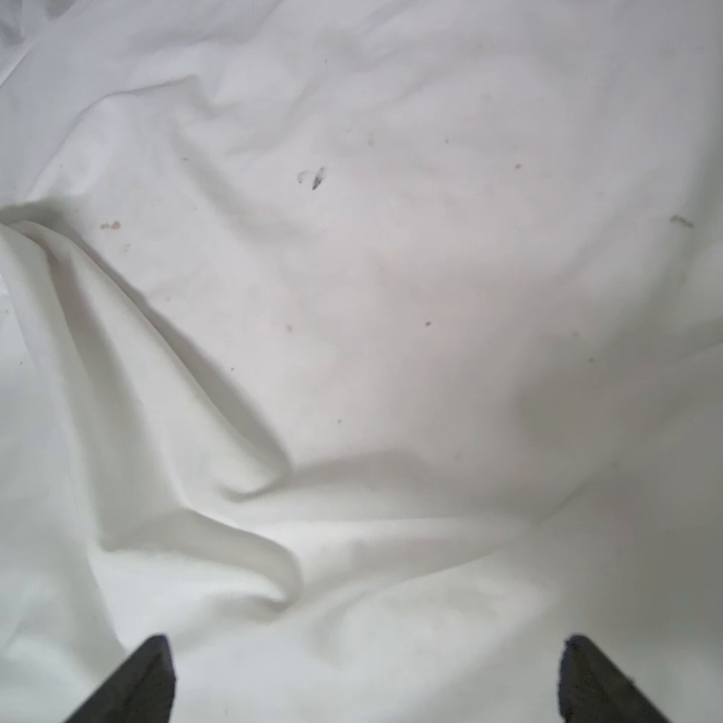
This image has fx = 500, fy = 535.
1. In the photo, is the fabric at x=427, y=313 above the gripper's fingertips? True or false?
true
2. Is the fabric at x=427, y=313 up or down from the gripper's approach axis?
up
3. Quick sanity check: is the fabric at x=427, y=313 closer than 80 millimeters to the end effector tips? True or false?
false
